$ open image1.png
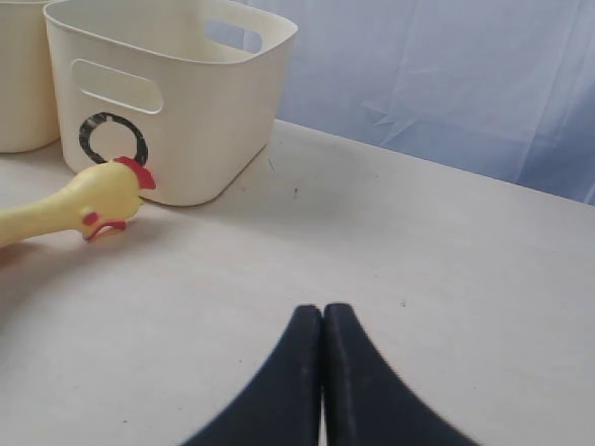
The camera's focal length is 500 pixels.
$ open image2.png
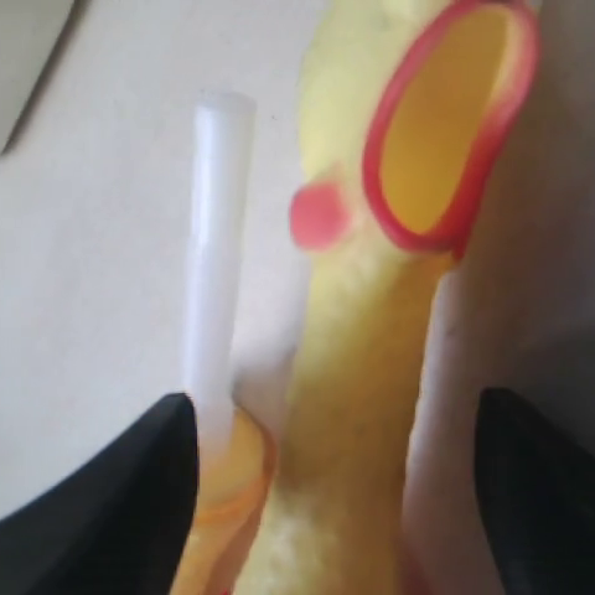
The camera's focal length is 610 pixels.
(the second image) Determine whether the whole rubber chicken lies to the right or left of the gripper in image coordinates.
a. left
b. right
b
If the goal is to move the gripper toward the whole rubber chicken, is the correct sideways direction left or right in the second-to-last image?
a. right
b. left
b
